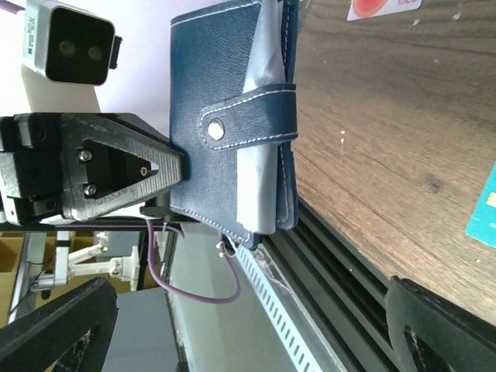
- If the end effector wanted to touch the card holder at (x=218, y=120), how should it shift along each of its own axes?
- Left by 1.5 cm, up by 4.1 cm, forward by 6.2 cm
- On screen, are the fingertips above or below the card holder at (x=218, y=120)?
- Below
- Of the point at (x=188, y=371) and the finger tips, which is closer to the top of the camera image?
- The finger tips
